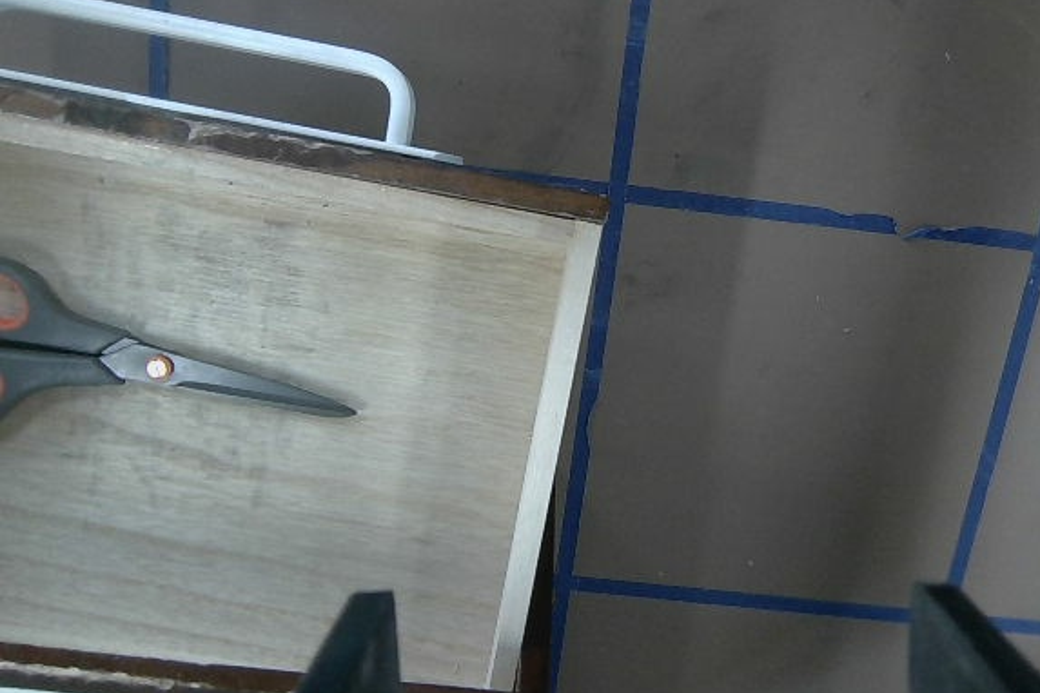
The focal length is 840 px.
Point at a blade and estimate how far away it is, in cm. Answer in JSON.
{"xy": [131, 360], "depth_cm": 33.9}
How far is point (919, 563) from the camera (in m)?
0.512
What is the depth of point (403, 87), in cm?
30.2
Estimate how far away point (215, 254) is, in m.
0.342
